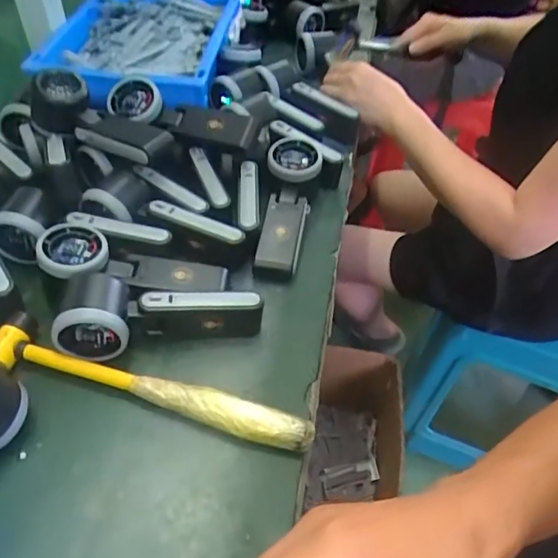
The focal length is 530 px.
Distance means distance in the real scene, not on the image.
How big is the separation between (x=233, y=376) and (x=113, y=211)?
19.6cm

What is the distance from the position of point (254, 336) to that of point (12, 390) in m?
0.19

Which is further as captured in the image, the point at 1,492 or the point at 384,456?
the point at 384,456

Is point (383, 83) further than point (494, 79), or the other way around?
point (494, 79)

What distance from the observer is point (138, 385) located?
41.0cm

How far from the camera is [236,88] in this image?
651 mm

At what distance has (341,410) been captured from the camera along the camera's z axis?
3.790 feet

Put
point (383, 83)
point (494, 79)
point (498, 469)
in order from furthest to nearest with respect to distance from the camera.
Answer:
point (494, 79)
point (383, 83)
point (498, 469)

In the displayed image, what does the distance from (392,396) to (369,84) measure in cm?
68.2

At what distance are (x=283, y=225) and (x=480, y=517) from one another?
1.078ft

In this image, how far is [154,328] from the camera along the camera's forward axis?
1.449ft

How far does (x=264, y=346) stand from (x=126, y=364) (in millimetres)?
118

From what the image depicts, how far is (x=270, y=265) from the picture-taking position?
20.13 inches

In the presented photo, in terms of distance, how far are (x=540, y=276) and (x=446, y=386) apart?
1.037 ft

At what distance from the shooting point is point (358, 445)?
1.15 meters

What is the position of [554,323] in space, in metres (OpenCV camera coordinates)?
(0.402, 0.065, 0.773)

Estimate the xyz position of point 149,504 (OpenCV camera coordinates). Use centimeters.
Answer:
(-9.0, 15.7, 36.9)

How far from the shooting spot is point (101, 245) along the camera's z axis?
0.46 meters

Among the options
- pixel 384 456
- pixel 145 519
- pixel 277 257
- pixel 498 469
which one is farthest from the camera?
pixel 384 456

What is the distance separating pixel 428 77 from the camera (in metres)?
1.25

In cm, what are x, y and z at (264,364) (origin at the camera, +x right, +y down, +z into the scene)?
(-1.3, 7.6, 47.0)

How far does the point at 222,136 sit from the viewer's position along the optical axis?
0.56 m

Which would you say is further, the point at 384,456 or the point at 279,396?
the point at 384,456
